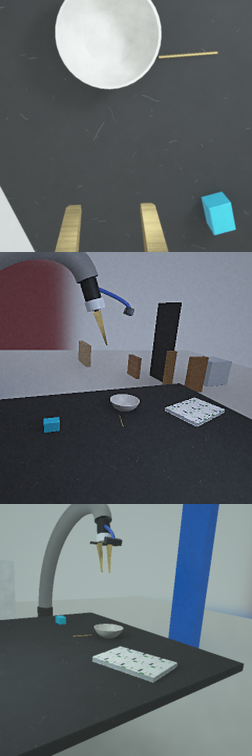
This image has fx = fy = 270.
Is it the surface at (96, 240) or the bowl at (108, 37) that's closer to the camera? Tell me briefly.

I'd say the bowl at (108, 37).

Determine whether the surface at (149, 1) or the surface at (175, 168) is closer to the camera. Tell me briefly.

It looks like the surface at (149, 1) is nearer.

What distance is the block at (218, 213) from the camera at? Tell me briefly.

Close to 40.1 centimetres.

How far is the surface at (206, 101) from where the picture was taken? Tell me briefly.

The depth is 39.1 centimetres.

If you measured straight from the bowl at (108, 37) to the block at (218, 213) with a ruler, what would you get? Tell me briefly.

Looks like 29.4 centimetres.

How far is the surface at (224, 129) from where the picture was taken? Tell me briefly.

The surface at (224, 129) sits about 40.4 centimetres away.

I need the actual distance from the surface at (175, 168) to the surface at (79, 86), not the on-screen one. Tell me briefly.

I get 18.8 centimetres.

